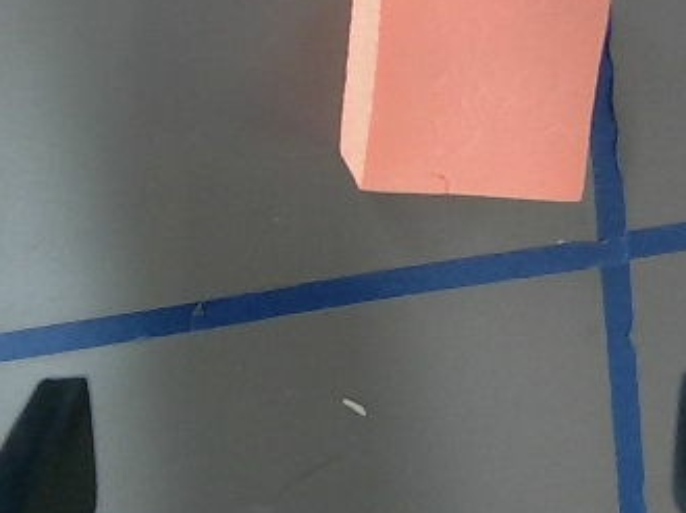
Measured along the approach axis, the fingertips are short of the block by 11 cm.
The left-right offset of the block with respect to the end effector is 3 cm to the right.
The up/down move of the end effector in its own frame that lines it up with the block is 5 cm up.
